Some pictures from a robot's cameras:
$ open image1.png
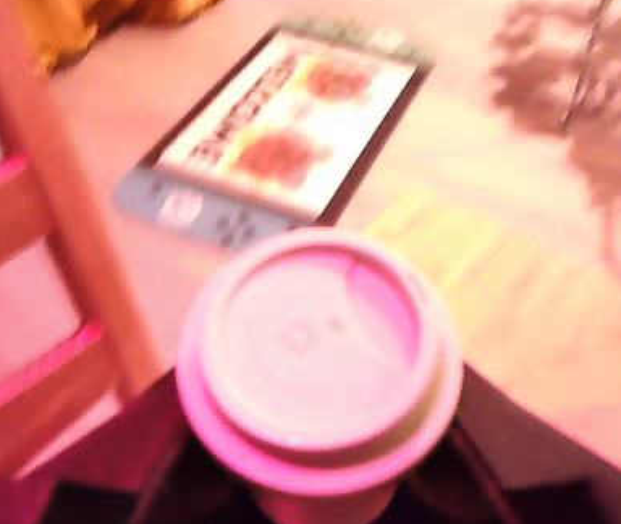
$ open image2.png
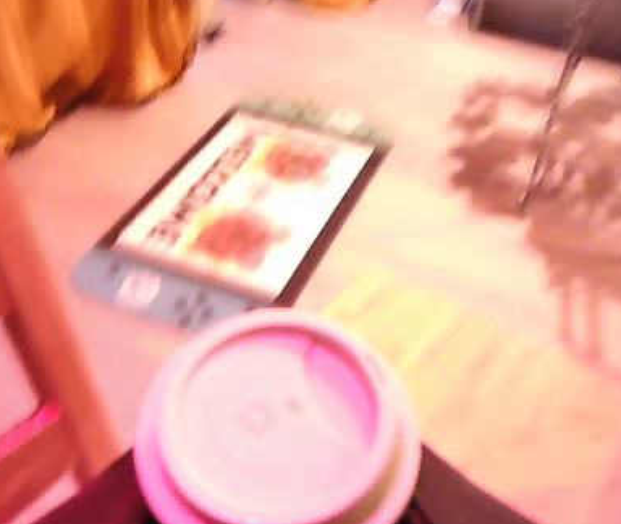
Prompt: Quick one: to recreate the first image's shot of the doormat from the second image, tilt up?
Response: no

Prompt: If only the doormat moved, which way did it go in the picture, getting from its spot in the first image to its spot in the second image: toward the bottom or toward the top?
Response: toward the bottom

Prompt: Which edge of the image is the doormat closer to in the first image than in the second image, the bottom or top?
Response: top

